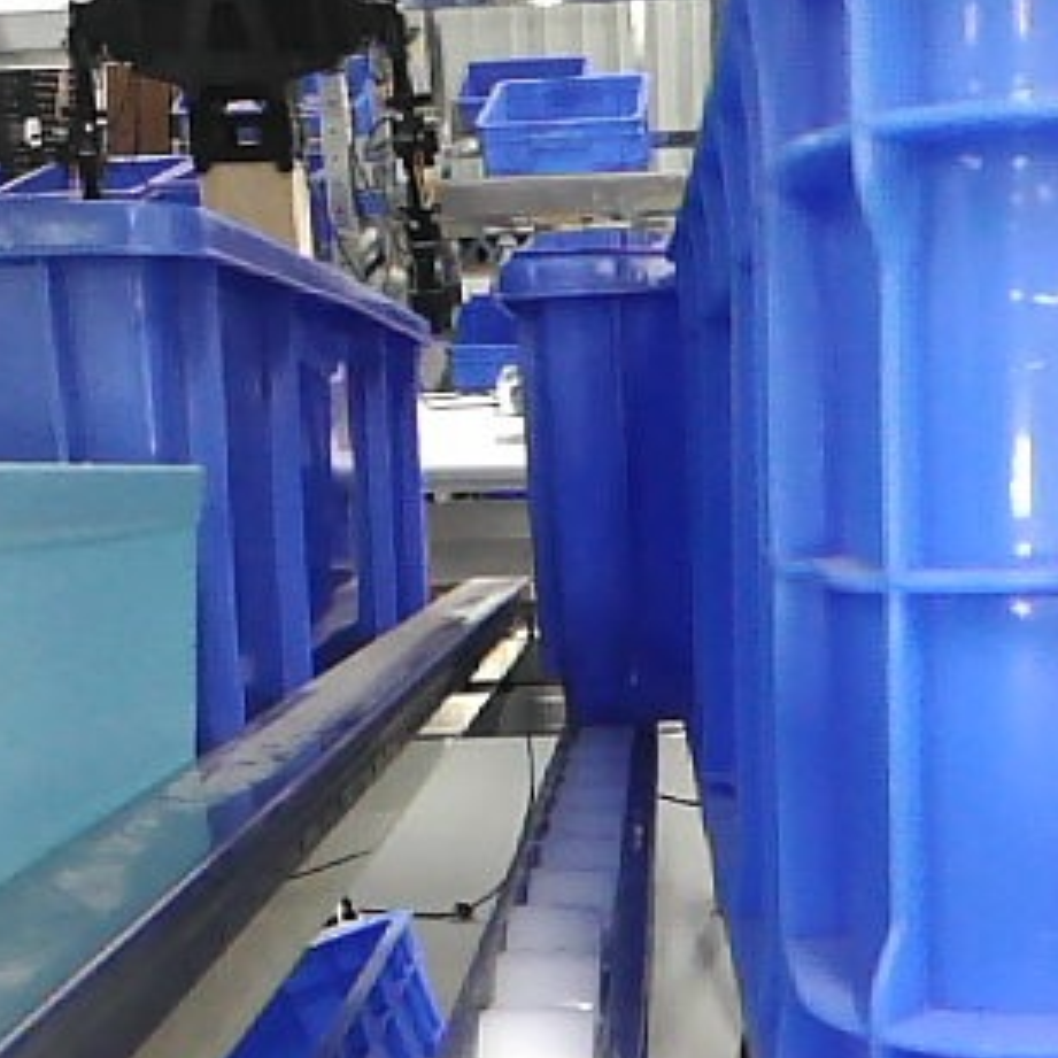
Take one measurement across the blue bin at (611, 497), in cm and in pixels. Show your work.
True size ≈ 17.7 cm
Opposite edges: (581, 231), (637, 721)
Size in the image = √((637 - 581)² + (721 - 231)²) = 493 px
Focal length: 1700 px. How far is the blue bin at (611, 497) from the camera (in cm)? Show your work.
Depth = focal length · true size / size in the image = 1700 · 17.7 / 493 = 61.0 cm
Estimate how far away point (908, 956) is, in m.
0.215
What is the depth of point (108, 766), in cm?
42.1
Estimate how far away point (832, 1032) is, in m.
0.224
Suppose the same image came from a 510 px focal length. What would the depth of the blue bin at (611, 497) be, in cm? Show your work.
Depth = focal length · true size / size in the image = 510 · 17.7 / 493 = 18.3 cm
